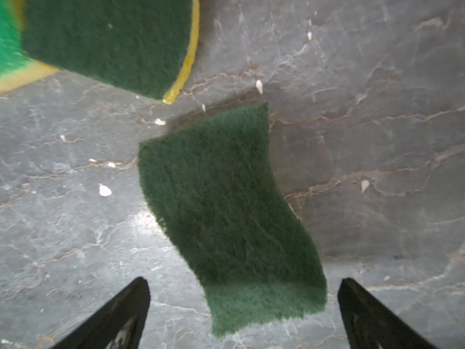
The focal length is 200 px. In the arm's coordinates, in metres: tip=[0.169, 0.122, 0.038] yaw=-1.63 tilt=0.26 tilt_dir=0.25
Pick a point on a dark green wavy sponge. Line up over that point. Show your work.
Dark green wavy sponge: pixel (232, 227)
Spot straight below the gripper: (244, 272)
Gap right in the image ~ -0.005 m
Gap up in the image ~ 0.025 m
Image right, in the arm's axes = (cos(yaw), sin(yaw)) = (cos(-1.63), sin(-1.63)) = (-0.059, -0.998)
Image up, in the arm's axes = (-sin(yaw), cos(yaw)) = (0.998, -0.059)
Move = gap right * image right + gap up * image up = -0.005 * (-0.059, -0.998) + 0.025 * (0.998, -0.059) = (0.025, 0.004) m
Target = tip + move = (0.169, 0.122) + (0.025, 0.004) = (0.194, 0.126) m
Length of the move = sqrt(0.025**2 + 0.004**2) = 0.025 m
Lined up to begin with (within 0.02 m)? 0.025 >= 0.02, so no
